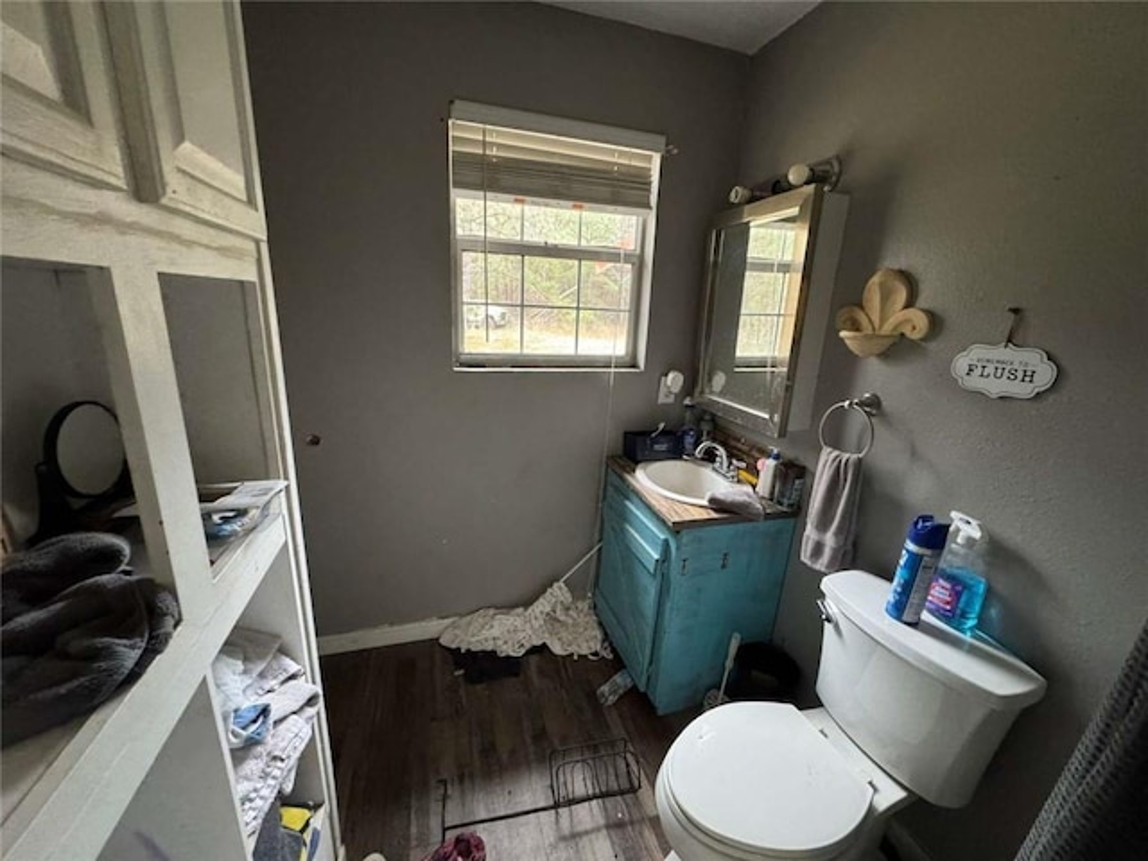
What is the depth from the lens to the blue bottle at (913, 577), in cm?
105.1
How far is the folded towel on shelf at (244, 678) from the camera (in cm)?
82.3
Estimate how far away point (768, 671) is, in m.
1.627
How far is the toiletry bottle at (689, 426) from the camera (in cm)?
200.2
